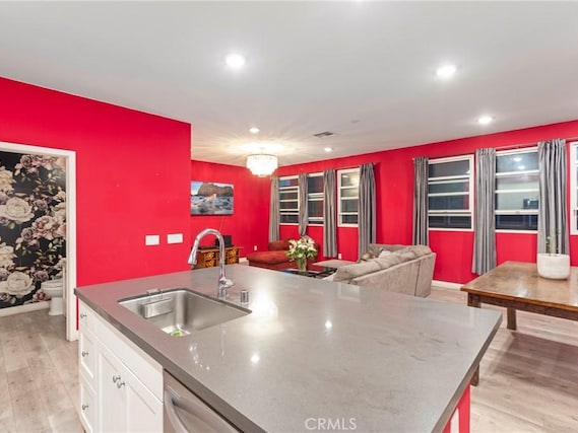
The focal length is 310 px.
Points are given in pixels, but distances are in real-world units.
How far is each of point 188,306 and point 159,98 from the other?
8.64 feet

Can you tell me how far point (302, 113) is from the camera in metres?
4.00

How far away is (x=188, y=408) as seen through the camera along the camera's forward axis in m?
0.90

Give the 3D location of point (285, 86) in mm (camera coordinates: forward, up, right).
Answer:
(3183, 1343, -34)

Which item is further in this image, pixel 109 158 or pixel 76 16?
pixel 109 158

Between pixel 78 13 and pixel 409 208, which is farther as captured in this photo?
pixel 409 208

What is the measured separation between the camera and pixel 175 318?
6.01 feet

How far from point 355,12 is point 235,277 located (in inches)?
76.7

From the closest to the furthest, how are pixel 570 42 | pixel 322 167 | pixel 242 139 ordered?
pixel 570 42 → pixel 242 139 → pixel 322 167

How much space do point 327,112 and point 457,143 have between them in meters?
2.87

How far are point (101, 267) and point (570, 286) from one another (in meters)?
4.62

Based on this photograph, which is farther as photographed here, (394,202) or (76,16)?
(394,202)

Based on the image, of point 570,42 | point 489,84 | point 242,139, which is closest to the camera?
point 570,42

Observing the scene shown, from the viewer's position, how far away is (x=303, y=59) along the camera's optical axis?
2625 mm

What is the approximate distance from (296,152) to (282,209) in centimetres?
237

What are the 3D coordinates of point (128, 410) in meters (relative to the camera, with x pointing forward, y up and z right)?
(1.28, -0.81, -0.67)

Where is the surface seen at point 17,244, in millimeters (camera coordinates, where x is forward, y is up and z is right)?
(4157, -388, -3710)

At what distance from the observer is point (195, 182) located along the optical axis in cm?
741

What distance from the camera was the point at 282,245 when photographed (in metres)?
7.49

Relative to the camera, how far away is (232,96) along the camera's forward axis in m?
3.43

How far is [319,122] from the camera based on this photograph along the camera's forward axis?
4.41 meters

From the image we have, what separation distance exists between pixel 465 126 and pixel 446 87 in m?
1.73

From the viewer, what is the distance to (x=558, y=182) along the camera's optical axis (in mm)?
4399
